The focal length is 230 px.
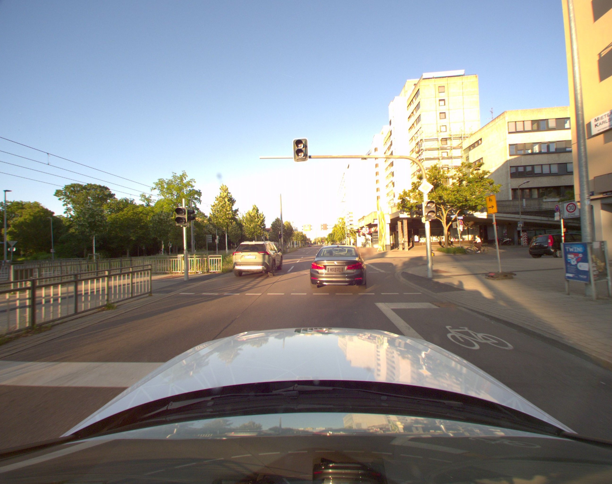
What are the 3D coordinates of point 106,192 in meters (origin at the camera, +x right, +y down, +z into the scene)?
(-67.12, -15.47, 75.34)

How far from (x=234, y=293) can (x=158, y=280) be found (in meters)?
5.29

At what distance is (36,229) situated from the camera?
49738 mm

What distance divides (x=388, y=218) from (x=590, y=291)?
97.5 ft

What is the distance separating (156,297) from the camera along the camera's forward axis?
6.69 metres

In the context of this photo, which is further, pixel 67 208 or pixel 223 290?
pixel 67 208

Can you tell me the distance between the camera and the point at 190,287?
8236mm

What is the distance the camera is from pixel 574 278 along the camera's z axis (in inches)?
208

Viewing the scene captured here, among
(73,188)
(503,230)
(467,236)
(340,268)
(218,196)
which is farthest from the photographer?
(73,188)

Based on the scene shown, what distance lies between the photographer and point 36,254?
5143 centimetres

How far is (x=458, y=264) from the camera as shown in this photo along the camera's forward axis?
42.6 ft

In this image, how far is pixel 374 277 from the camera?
33.1 feet

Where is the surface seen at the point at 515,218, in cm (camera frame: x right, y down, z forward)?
(2613, -275, 2917)

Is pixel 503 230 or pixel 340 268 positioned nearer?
pixel 340 268

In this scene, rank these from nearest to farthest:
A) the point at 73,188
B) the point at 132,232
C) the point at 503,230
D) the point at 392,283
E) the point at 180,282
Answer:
the point at 392,283
the point at 180,282
the point at 503,230
the point at 132,232
the point at 73,188

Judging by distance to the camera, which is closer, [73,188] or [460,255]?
[460,255]

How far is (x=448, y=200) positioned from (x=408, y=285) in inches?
867

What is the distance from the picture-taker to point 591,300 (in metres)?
4.91

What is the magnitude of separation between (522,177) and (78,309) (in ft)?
166

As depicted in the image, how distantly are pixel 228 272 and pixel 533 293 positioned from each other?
12066mm

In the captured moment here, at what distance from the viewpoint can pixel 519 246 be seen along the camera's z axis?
2675 centimetres

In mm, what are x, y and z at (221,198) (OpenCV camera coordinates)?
(-7331, -3463, 18927)

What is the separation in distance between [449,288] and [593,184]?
1014cm
